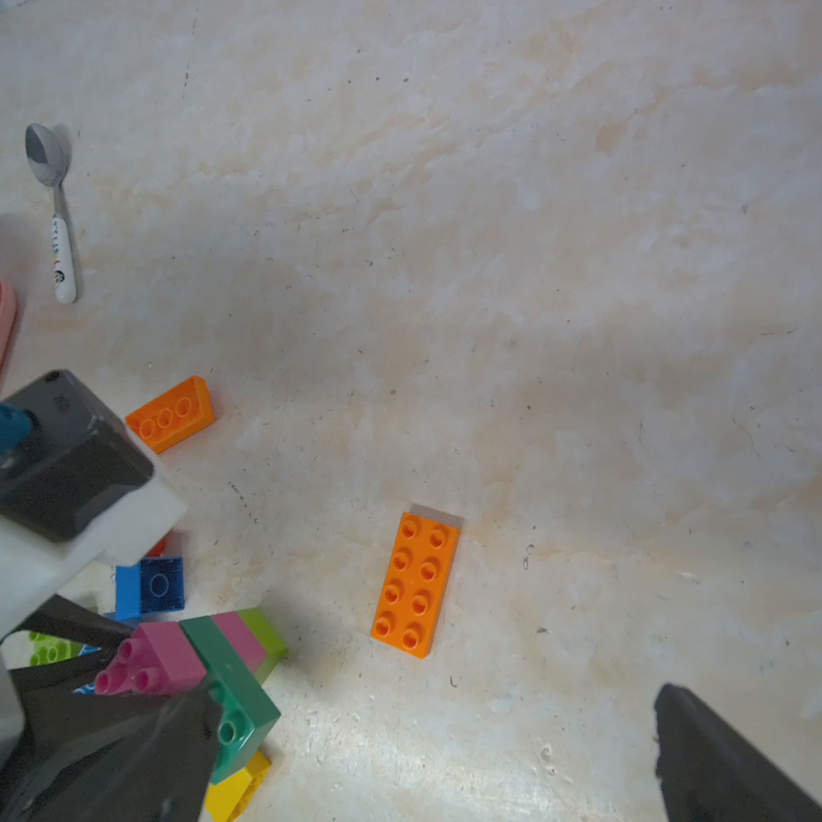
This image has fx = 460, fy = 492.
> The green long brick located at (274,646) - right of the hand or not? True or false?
false
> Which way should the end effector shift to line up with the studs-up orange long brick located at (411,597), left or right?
left
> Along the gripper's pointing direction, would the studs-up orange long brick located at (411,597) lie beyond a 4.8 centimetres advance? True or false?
true
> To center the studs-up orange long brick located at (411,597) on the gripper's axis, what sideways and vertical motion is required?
left: 1 centimetre / down: 9 centimetres
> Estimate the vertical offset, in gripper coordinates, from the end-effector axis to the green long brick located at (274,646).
down: 12 centimetres
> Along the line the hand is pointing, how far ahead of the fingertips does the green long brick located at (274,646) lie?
approx. 12 centimetres
